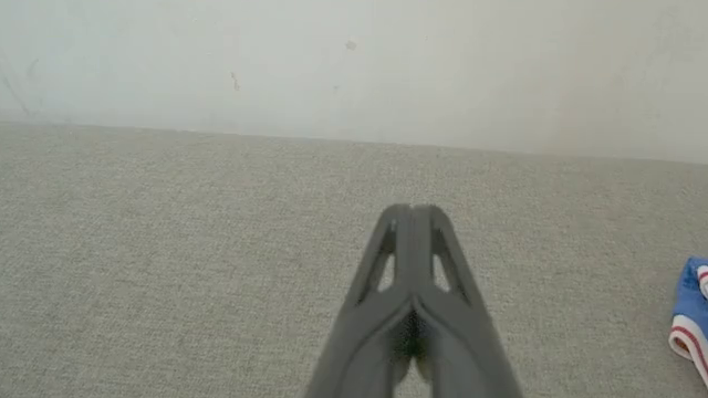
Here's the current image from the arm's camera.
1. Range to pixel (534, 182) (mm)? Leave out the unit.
393
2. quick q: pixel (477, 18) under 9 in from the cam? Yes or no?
No.
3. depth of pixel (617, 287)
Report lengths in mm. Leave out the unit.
301
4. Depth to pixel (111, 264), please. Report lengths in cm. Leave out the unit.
32.5
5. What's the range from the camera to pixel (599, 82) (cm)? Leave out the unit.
51.0
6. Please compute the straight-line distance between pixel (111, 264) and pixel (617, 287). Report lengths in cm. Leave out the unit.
28.6
